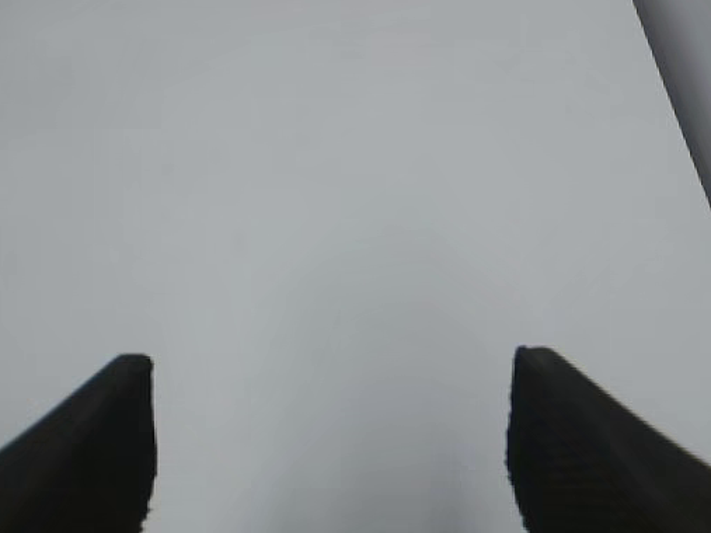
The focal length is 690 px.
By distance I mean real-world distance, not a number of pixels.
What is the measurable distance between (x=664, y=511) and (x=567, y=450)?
24 millimetres

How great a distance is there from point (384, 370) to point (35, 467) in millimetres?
319

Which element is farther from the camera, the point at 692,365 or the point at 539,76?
the point at 539,76

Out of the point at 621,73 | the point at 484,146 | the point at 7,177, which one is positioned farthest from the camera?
the point at 621,73

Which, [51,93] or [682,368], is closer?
[682,368]

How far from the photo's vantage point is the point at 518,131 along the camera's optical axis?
51.9 cm

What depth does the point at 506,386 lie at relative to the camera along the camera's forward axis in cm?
39.4

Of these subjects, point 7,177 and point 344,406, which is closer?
point 344,406

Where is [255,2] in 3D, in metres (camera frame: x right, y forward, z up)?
(-0.086, 0.593, 0.228)

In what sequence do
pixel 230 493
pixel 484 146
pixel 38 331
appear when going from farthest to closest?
pixel 484 146 → pixel 38 331 → pixel 230 493

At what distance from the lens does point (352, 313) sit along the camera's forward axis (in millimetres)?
415

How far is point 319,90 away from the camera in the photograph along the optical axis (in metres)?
0.532

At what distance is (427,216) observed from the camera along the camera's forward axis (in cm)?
46.4

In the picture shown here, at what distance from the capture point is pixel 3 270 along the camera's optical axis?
1.364 ft

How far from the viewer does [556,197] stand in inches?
18.99

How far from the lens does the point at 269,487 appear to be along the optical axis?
1.152 feet

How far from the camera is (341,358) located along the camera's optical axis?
1.301ft

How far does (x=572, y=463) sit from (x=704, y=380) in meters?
0.357

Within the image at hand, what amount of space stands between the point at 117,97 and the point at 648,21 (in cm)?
49.4

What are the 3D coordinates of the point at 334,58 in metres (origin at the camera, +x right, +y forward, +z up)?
(-0.017, 0.556, 0.168)

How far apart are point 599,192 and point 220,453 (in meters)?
0.312

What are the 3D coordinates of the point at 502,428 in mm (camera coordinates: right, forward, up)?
(80, 379, -89)

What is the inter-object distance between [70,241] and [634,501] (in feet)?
1.355
